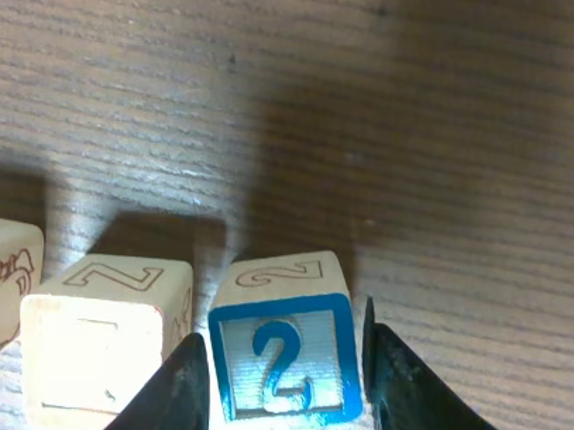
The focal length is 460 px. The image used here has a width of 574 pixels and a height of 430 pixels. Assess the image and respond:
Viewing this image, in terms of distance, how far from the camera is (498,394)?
130 millimetres

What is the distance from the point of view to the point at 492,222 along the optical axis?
12.0 centimetres

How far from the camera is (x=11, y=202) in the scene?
0.393 feet

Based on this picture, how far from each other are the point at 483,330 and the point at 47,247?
120 mm

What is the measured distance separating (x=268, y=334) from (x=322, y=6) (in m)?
0.078

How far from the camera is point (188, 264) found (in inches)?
4.77

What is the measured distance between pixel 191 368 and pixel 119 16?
0.086 m

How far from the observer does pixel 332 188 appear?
0.389ft

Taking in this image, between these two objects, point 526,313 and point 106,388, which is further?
point 526,313

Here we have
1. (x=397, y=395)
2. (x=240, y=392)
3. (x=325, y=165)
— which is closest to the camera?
(x=397, y=395)

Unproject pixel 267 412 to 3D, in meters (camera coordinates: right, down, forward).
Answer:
(-0.004, 0.041, 0.097)

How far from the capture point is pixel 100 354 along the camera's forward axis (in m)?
0.095

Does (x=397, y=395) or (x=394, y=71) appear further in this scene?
(x=394, y=71)

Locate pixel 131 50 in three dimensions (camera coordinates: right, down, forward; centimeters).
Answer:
(-3.9, -4.1, 11.2)

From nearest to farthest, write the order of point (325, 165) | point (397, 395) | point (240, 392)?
point (397, 395) < point (240, 392) < point (325, 165)

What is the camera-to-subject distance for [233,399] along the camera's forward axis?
0.318 ft

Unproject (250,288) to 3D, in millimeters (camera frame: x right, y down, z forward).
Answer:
(-8, 16, 101)

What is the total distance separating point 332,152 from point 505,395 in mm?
84

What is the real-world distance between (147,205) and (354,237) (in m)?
0.055

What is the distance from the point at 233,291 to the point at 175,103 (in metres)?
0.050

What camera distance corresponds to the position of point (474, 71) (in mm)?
113

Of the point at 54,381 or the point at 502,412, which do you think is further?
the point at 502,412

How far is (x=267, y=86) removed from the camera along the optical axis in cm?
11.4
